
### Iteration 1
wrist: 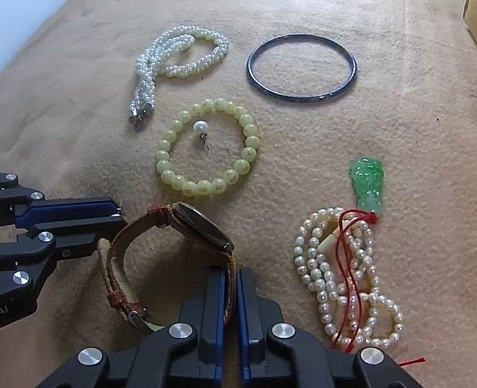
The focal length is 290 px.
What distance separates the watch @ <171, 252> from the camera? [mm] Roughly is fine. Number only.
136

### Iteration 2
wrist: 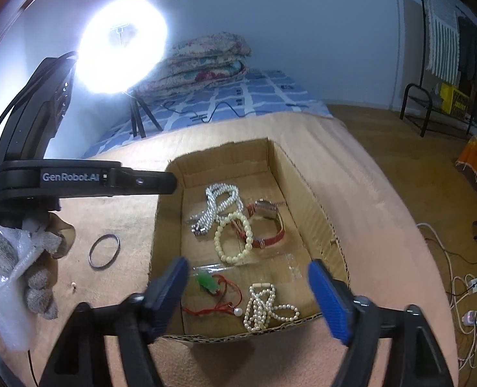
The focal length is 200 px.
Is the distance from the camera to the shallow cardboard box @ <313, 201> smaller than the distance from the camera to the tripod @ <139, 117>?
yes

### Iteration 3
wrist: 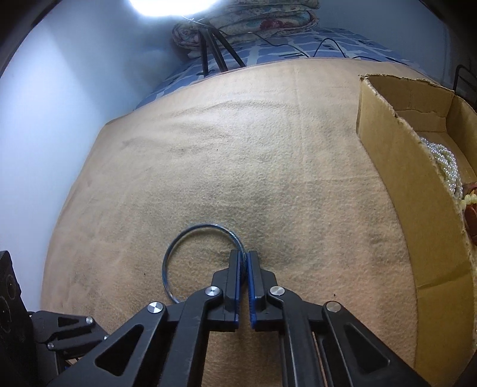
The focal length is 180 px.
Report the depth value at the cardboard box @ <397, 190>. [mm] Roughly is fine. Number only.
92
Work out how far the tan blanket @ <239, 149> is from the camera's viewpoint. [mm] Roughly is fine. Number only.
182
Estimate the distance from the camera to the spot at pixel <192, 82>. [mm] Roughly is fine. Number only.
410
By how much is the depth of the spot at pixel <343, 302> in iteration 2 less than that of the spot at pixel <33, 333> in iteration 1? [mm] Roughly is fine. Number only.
67
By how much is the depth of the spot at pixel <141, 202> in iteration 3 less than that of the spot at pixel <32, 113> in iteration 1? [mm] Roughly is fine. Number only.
40
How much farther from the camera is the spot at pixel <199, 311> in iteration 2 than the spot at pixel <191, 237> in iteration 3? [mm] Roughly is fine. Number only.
33
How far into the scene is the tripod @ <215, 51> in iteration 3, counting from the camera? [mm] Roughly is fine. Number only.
300
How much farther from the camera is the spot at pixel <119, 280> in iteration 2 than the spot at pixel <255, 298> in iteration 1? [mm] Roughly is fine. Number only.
128
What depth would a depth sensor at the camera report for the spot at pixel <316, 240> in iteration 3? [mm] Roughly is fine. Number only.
113
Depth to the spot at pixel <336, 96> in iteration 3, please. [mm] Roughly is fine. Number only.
185
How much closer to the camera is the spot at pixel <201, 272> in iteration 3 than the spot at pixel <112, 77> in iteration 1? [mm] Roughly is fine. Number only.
86
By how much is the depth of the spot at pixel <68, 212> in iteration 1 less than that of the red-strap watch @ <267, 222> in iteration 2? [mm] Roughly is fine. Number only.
129
